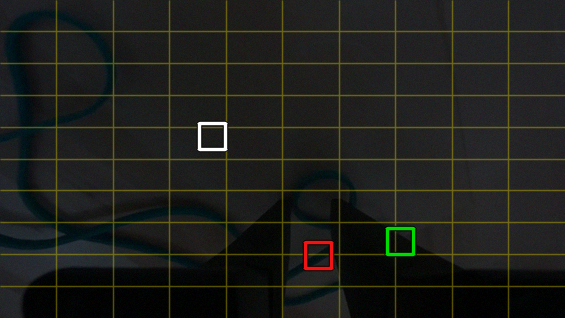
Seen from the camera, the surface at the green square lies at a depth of 7.1 cm.
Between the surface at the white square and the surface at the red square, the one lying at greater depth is the surface at the red square.
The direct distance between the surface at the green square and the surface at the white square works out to 5.5 cm.
